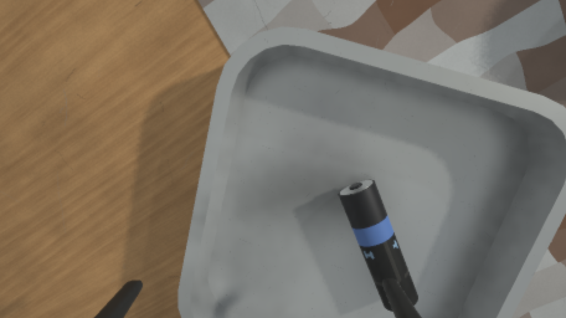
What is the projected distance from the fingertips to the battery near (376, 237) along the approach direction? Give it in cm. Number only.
3
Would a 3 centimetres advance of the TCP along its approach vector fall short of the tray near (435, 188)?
Yes
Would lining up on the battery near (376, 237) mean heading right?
Yes
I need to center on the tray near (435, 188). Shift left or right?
right
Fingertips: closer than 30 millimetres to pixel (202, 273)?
No
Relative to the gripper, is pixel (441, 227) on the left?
No
